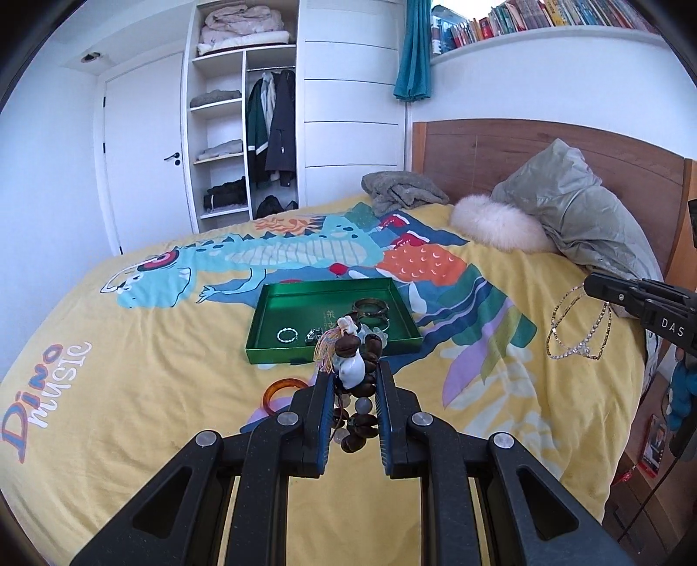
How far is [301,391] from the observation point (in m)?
0.098

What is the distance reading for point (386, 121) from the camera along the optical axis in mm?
1497

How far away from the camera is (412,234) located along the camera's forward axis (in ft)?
2.727

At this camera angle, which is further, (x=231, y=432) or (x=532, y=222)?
(x=532, y=222)

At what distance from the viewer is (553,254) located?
0.505 m

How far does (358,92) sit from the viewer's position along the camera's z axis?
4.426 ft

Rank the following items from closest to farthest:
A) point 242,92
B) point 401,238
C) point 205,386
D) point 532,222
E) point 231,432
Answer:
point 231,432
point 205,386
point 532,222
point 401,238
point 242,92

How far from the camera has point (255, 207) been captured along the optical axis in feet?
5.535

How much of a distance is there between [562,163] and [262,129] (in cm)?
165.3

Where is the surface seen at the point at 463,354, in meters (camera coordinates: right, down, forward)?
(0.189, 0.101, 0.436)

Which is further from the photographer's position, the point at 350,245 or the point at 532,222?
the point at 350,245

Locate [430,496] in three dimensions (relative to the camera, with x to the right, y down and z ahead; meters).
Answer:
(0.018, 0.047, 0.049)

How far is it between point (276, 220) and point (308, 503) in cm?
115.5

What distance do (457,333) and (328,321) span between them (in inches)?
9.95

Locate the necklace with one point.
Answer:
[580,325]

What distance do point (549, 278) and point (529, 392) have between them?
248 mm

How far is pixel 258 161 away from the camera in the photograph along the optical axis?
1.500 metres

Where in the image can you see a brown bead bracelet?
(364, 425)

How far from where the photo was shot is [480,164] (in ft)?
3.185
